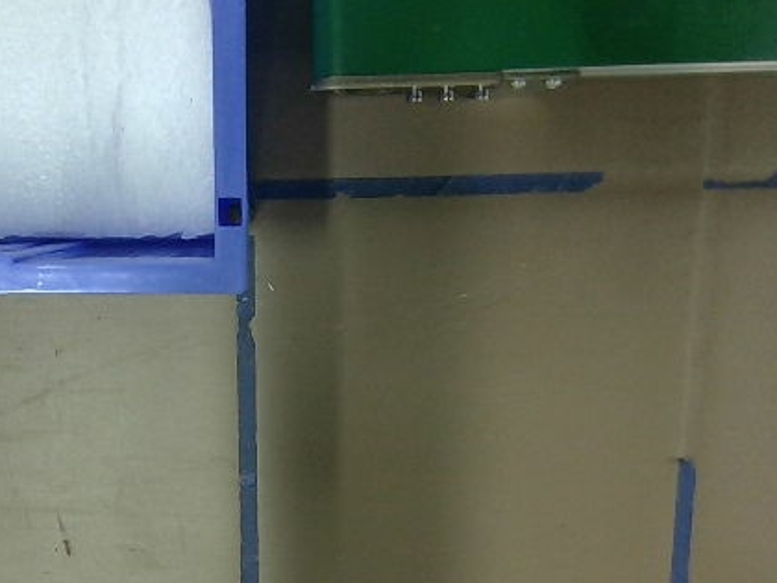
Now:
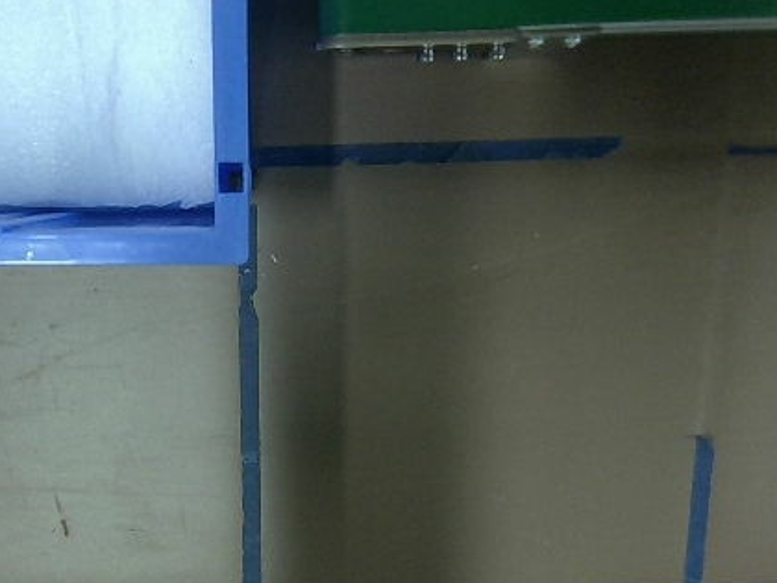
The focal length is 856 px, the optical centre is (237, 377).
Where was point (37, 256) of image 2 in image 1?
[47, 285]
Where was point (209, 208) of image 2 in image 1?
[209, 239]
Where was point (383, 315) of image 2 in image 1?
[376, 341]
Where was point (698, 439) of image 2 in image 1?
[680, 462]
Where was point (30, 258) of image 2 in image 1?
[39, 287]
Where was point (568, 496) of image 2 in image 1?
[556, 517]
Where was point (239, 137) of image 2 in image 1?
[238, 174]
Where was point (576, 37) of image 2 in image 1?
[556, 80]
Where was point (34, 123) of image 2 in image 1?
[42, 158]
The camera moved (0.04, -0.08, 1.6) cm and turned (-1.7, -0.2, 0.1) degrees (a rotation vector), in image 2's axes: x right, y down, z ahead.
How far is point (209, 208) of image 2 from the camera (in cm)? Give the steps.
Same point in image 1: (209, 239)
Lens distortion: small
Corrected for the turn = (209, 239) rotated by (1.7, 0.2, -0.1) degrees = (212, 213)
Parallax in y = 213 - 208 = 5 px, too small to triangulate
Depth ~ 39.7 cm
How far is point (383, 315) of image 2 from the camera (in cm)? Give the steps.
Same point in image 1: (376, 341)
Lens distortion: small
Corrected for the turn = (376, 341) rotated by (1.7, 0.2, -0.1) degrees = (379, 315)
Parallax in x = 379 - 383 = -4 px, too small to triangulate
Depth ~ 43.5 cm
